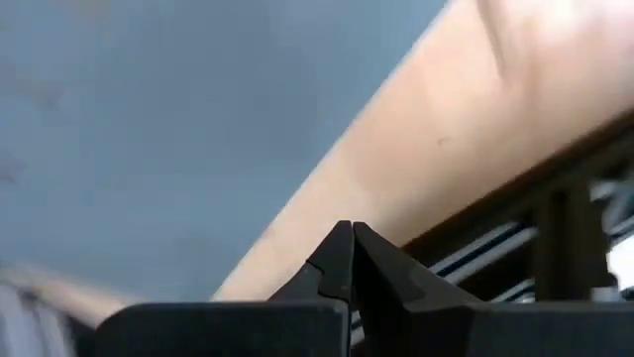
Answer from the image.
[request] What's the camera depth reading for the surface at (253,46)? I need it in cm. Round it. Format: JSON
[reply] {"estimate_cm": 11}
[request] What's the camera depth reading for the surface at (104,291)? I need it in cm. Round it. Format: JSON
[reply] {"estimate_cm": 15}
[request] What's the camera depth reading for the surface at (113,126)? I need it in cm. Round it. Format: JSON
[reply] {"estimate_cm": 12}
